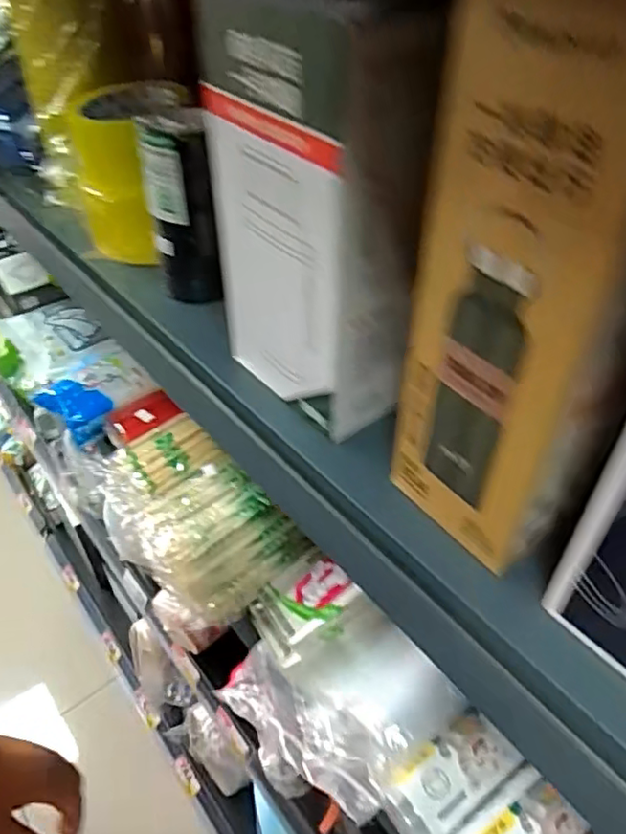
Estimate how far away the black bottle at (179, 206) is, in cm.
44.5
